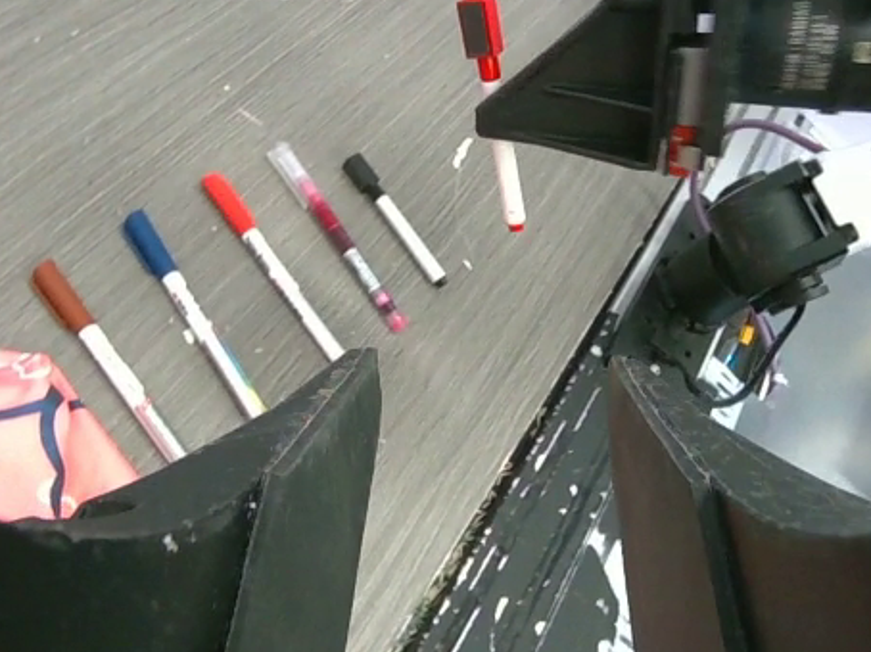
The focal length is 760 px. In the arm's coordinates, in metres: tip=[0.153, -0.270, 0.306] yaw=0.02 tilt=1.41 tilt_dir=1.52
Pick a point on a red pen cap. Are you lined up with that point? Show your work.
Red pen cap: pixel (476, 8)
Going straight down, the gripper lands at: (241, 568)
Gap right in the image: about 0.022 m
Gap up in the image: about 0.183 m
Image right, in the arm's axes = (cos(yaw), sin(yaw)) = (cos(0.02), sin(0.02)) = (1.000, 0.020)
Image up, in the arm's axes = (-sin(yaw), cos(yaw)) = (-0.020, 1.000)
Move = gap right * image right + gap up * image up = 0.022 * (1.000, 0.020) + 0.183 * (-0.020, 1.000) = (0.018, 0.183) m
New position = tip + move = (0.153, -0.270) + (0.018, 0.183) = (0.171, -0.087) m
Length of the move = sqrt(0.018^2 + 0.183^2) = 0.184 m
Lined up (within 0.02 m)? 0.184 >= 0.02, so no
